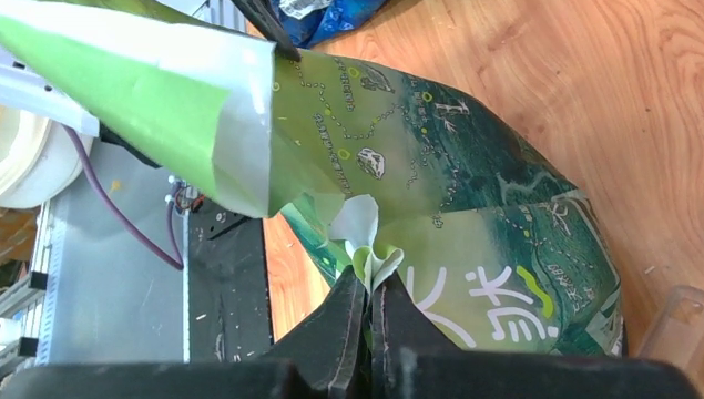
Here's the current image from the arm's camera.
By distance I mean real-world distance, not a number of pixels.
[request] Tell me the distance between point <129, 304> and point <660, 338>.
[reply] 0.578 metres
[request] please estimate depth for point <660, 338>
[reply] 0.245 metres
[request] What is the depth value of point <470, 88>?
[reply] 0.381 metres
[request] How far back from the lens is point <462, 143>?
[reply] 0.200 metres
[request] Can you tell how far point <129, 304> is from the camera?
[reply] 0.605 metres
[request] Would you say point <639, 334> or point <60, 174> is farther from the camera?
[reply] point <60, 174>
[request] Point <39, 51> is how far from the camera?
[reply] 0.123 metres
